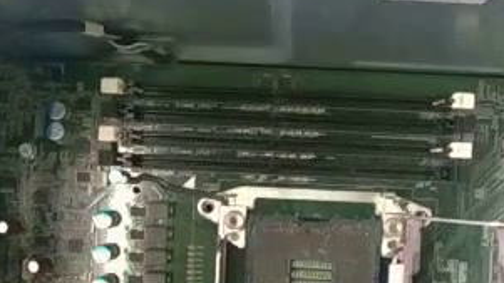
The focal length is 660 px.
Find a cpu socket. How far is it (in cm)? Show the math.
Position in the image: (315, 263)
Edges: (217, 268), (413, 276)
Size in pixels = √((413 − 217)² + (276 − 268)²) = 196 px
Actual size ≈ 8.5 cm
Depth = focal length × actual size ÷ size in pixels = 660 × 8.5 ÷ 196 = 28.6 cm
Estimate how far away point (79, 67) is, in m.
0.30
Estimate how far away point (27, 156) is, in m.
0.30
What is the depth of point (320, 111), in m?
0.29
